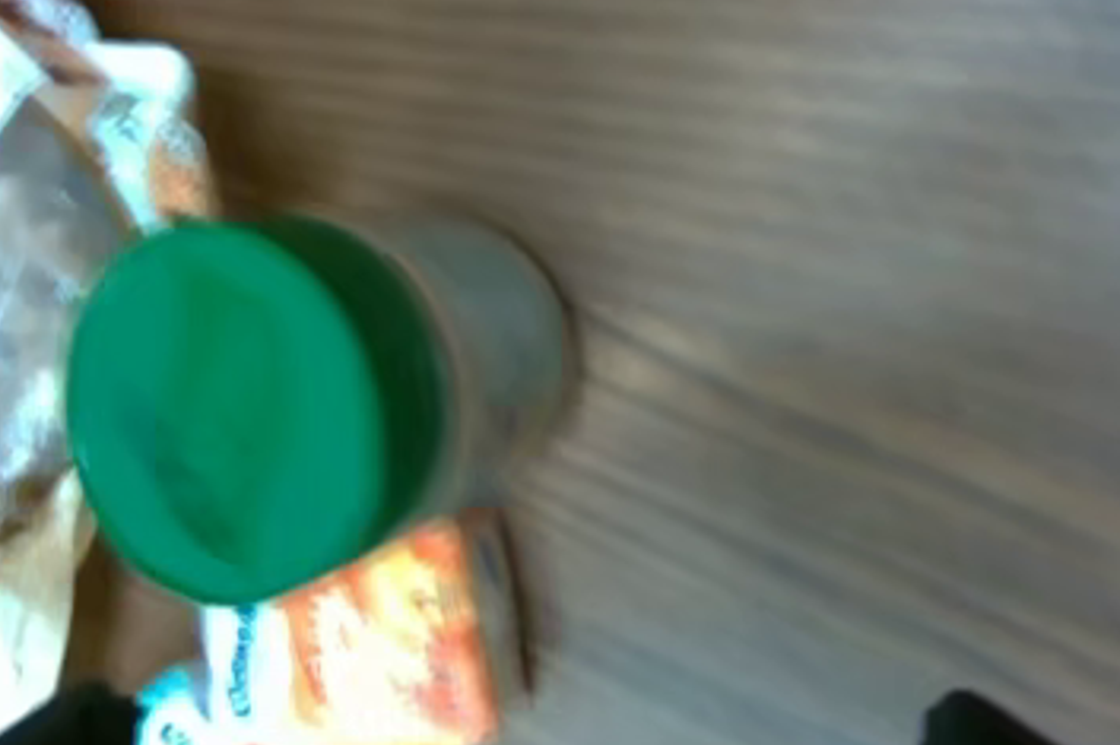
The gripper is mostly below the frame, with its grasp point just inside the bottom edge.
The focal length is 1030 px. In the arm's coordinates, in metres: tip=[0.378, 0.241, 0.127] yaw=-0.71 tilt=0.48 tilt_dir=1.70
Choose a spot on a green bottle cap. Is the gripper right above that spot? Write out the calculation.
Green bottle cap: pixel (255, 362)
Spot straight below the gripper: (780, 460)
Offset right in the image ≈ -0.070 m
Offset up in the image ≈ 0.027 m
Image right, in the arm's axes = (cos(yaw), sin(yaw)) = (cos(-0.71), sin(-0.71)) = (0.758, -0.652)
Image up, in the arm's axes = (-sin(yaw), cos(yaw)) = (0.652, 0.758)
Move = offset right × image right + offset up × image up = -0.070 × (0.758, -0.652) + 0.027 × (0.652, 0.758) = (-0.035, 0.066) m
Target = tip + move = (0.378, 0.241) + (-0.035, 0.066) = (0.343, 0.307) m
Distance to move = √((-0.035)² + 0.066²) = 0.075 m
Lined up (within 0.02 m)? 0.075 ≥ 0.02, so no
